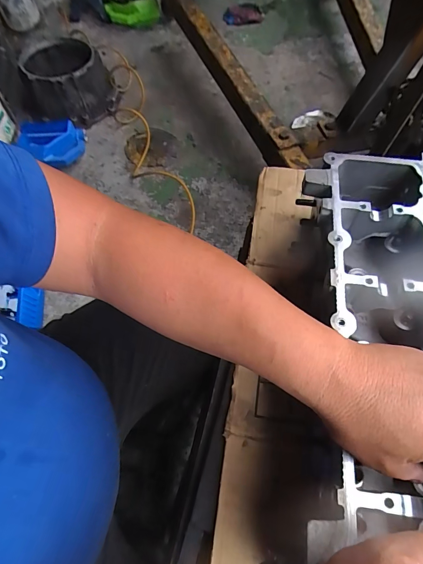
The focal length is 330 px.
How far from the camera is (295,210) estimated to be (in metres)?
0.54

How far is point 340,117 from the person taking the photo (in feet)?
3.48

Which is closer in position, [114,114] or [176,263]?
[176,263]

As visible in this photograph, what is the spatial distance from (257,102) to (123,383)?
97.2 centimetres

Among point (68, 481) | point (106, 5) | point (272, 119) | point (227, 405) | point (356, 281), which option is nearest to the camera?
point (68, 481)

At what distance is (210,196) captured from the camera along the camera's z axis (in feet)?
3.80

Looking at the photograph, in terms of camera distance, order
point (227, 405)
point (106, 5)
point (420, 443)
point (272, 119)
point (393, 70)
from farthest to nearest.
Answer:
point (106, 5), point (272, 119), point (393, 70), point (227, 405), point (420, 443)

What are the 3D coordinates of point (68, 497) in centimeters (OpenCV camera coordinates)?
(-12.4, 18.8, 26.3)

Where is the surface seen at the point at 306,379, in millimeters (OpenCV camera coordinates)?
(66, 68, 219)

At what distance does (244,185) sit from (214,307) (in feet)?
3.20

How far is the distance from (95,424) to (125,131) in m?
1.17

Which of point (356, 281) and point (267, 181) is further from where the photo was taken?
point (267, 181)

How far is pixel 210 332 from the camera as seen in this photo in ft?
0.81

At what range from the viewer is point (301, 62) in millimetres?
1406

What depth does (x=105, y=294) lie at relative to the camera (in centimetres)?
28.6

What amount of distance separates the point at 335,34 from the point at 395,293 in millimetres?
1631

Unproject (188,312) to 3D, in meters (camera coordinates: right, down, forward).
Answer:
(-0.017, 0.025, 0.247)

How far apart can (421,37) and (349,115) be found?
0.25 meters

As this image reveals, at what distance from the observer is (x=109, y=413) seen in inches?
14.29

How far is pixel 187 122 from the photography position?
1257mm

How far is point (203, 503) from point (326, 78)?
1.58m

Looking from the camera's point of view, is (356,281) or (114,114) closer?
(356,281)

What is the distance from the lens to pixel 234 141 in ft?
4.01
